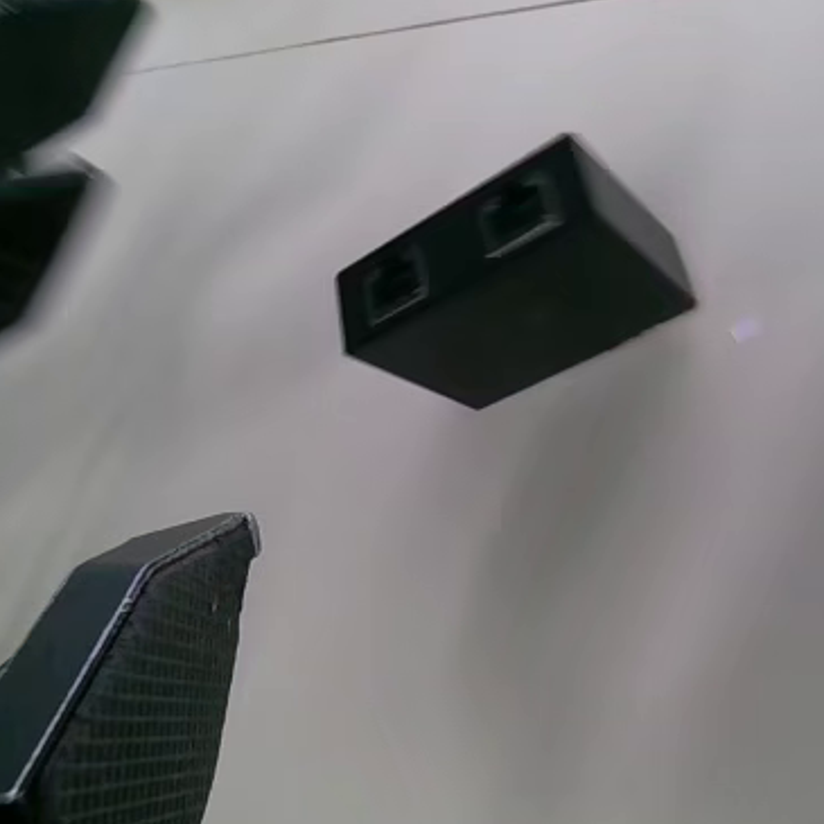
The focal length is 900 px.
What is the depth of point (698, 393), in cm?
17.4
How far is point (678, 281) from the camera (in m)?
0.170
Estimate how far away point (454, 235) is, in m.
0.157
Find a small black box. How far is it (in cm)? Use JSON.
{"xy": [549, 267], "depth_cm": 15.4}
